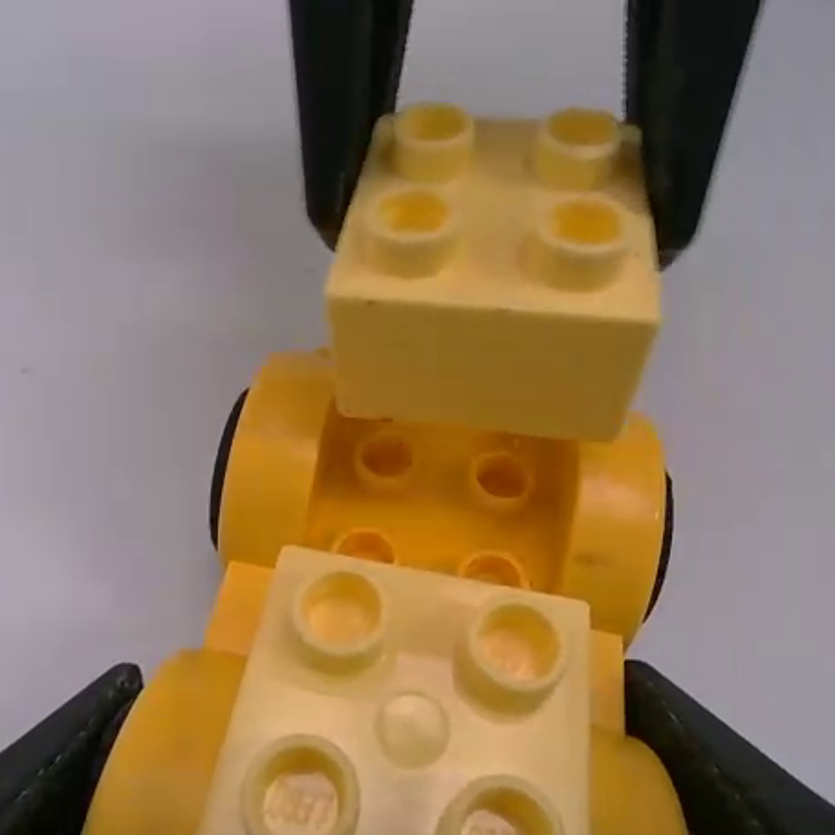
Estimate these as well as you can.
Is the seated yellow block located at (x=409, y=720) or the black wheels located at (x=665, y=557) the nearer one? It's the seated yellow block.
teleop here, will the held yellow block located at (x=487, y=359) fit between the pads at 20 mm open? No.
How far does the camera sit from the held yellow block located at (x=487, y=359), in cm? Depth: 7.3 cm.
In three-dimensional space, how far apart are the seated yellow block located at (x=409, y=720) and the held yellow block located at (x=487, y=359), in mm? 36 mm or so.
